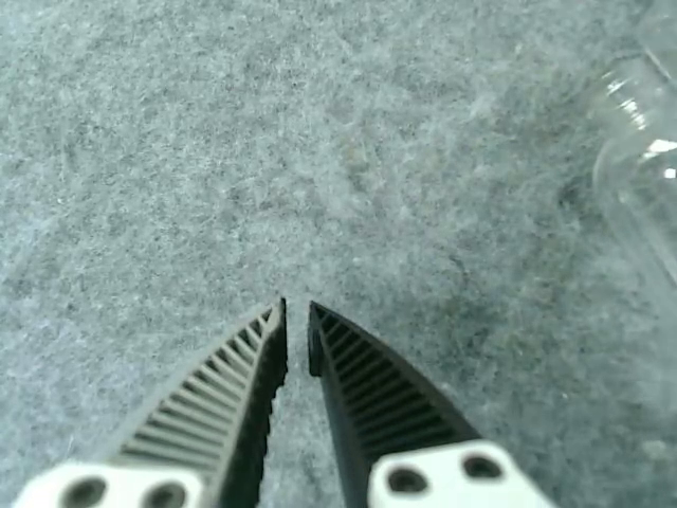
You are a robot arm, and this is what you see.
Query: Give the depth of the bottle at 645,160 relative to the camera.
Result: 5.6 in, roughly.
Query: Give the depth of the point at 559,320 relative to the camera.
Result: 5.4 in, roughly.
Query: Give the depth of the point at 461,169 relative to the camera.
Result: 5.9 in, roughly.
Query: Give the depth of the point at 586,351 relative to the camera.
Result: 5.3 in, roughly.
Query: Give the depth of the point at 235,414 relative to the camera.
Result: 3.6 in, roughly.
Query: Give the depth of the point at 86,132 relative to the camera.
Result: 6.8 in, roughly.
